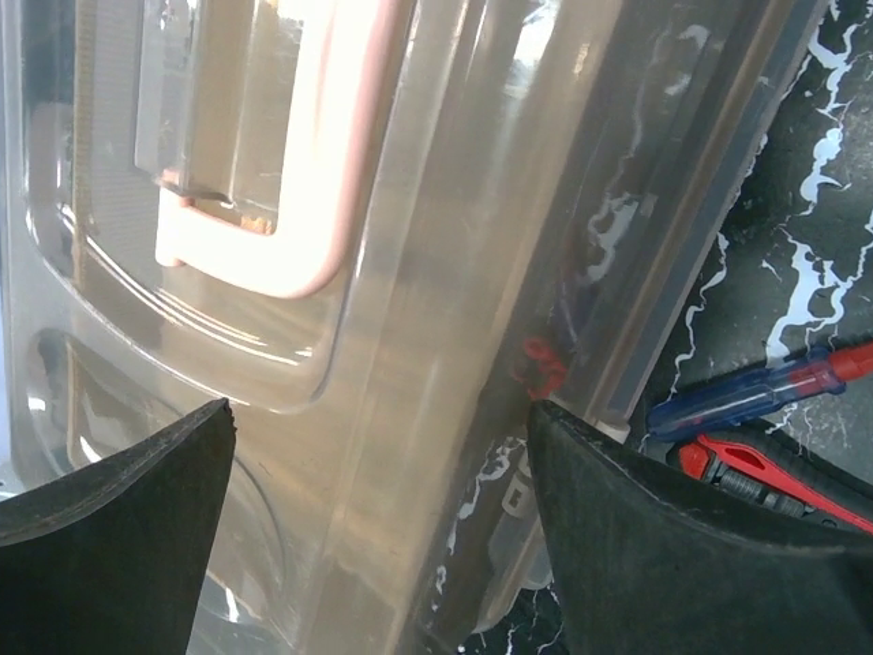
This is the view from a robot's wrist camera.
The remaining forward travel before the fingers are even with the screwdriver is 63 millimeters.
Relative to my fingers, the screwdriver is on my right.
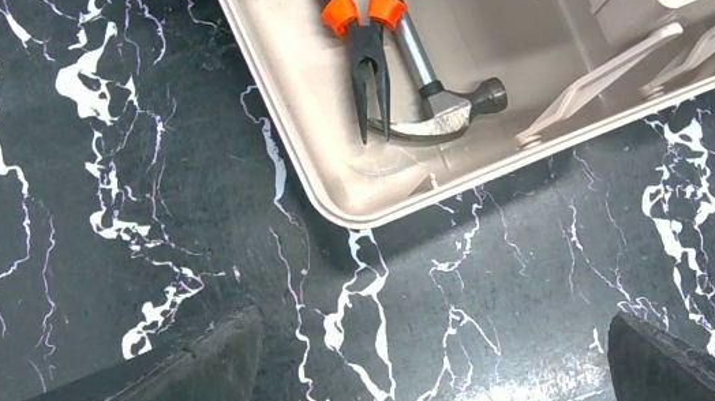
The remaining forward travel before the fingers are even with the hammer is 199 millimeters.
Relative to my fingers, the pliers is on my left.
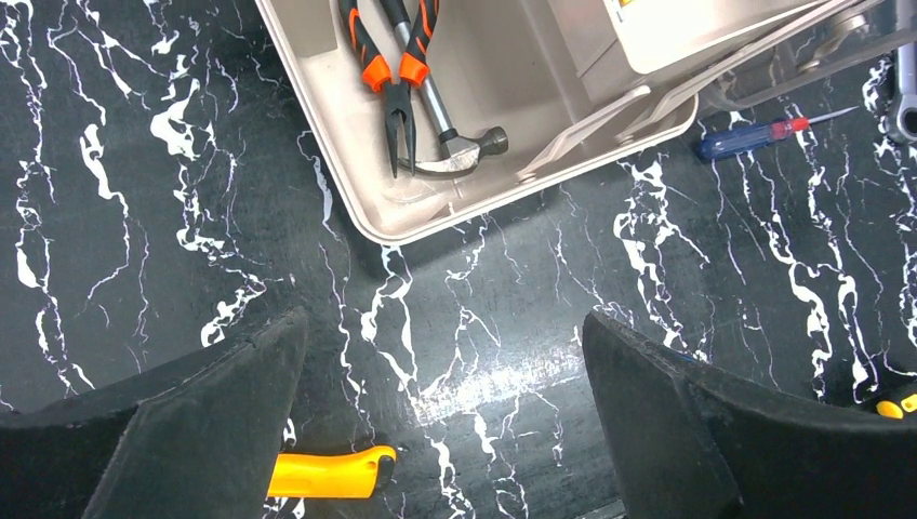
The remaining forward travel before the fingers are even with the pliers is 227 millimeters.
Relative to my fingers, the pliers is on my left.
